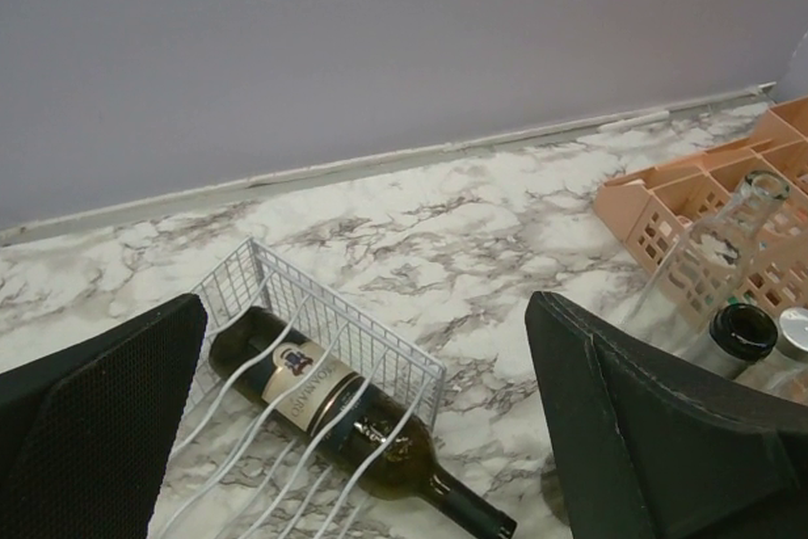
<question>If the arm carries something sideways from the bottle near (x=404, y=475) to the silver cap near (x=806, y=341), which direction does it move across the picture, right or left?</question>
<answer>Right</answer>
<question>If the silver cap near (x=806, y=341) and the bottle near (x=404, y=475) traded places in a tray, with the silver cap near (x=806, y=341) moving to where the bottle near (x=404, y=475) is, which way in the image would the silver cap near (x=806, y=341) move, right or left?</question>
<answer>Left</answer>
